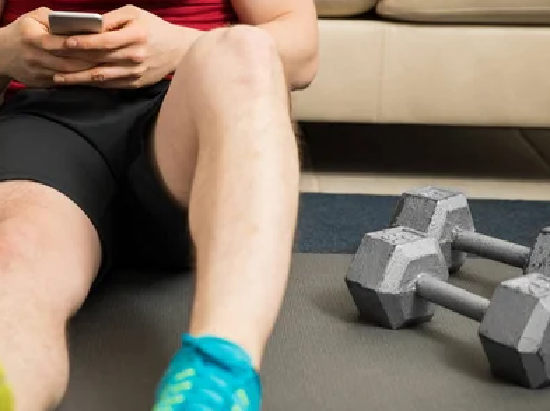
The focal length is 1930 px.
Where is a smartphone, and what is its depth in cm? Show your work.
Location: (74, 23)
Opposite edges: (48, 21), (101, 24)
Size in the image = sqrt((101 - 48)^2 + (24 - 21)^2) = 53 px
Real size ≈ 6.0 cm
Depth = focal length * real size / size in the image = 1930 * 6.0 / 53 = 218.5 cm
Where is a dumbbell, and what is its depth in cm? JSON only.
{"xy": [508, 320], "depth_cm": 208.3}
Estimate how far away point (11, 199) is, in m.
2.139
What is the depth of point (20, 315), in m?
1.955
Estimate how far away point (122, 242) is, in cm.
227.7
